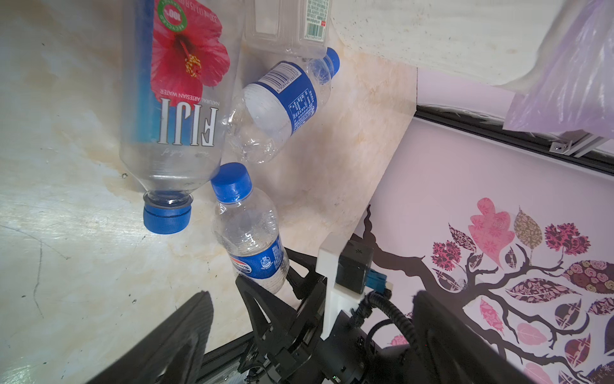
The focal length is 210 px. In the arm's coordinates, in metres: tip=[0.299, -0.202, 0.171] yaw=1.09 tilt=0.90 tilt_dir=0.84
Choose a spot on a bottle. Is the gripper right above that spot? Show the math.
Bottle: at (246, 228)
Spot straight below the gripper: (178, 191)
Error right in the picture ≈ 0.033 m
Error up in the picture ≈ -0.055 m
Picture right, in the arm's axes = (cos(yaw), sin(yaw)) = (cos(1.09), sin(1.09)) = (0.462, 0.887)
Picture up, in the arm's axes = (-sin(yaw), cos(yaw)) = (-0.887, 0.462)
Move = error right * picture right + error up * picture up = 0.033 * (0.462, 0.887) + (-0.055) * (-0.887, 0.462) = (0.064, 0.004) m
Target = tip + move = (0.299, -0.202) + (0.064, 0.004) = (0.363, -0.198) m
Length of the move = sqrt(0.064^2 + 0.004^2) = 0.064 m
Lined up (within 0.02 m)? 0.064 >= 0.02, so no
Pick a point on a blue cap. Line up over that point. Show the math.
Blue cap: at (231, 184)
Spot straight below the gripper: (178, 191)
Error right in the picture ≈ 0.034 m
Error up in the picture ≈ -0.011 m (measured parallel to the ground, though from here the point appears above the landing spot)
Picture right, in the arm's axes = (cos(yaw), sin(yaw)) = (cos(1.09), sin(1.09)) = (0.462, 0.887)
Picture up, in the arm's axes = (-sin(yaw), cos(yaw)) = (-0.887, 0.462)
Move = error right * picture right + error up * picture up = 0.034 * (0.462, 0.887) + (-0.011) * (-0.887, 0.462) = (0.025, 0.025) m
Target = tip + move = (0.299, -0.202) + (0.025, 0.025) = (0.324, -0.177) m
Length of the move = sqrt(0.025^2 + 0.025^2) = 0.035 m
Already lined up (within 0.02 m)? 0.035 >= 0.02, so no
